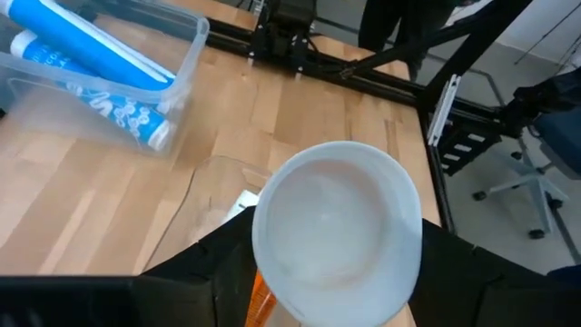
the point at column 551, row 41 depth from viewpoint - 309.0 centimeters
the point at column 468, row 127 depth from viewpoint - 75.8 centimeters
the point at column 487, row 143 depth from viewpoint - 79.2 centimeters
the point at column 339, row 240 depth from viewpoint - 9.7 centimeters
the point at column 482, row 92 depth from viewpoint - 270.1 centimeters
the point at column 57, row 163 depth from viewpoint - 40.8 centimeters
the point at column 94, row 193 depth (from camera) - 40.1 centimeters
